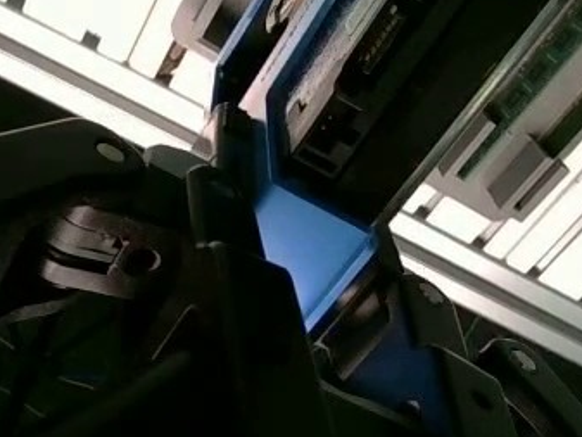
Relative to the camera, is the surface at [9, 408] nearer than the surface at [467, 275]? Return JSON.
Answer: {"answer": false}
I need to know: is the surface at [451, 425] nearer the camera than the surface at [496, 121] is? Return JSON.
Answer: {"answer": true}
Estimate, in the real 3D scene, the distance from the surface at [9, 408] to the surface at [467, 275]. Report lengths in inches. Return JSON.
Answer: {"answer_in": 53.7}
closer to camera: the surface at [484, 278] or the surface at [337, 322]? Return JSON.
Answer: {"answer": "surface at [337, 322]"}
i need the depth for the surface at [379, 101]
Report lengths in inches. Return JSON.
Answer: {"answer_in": 5.1}
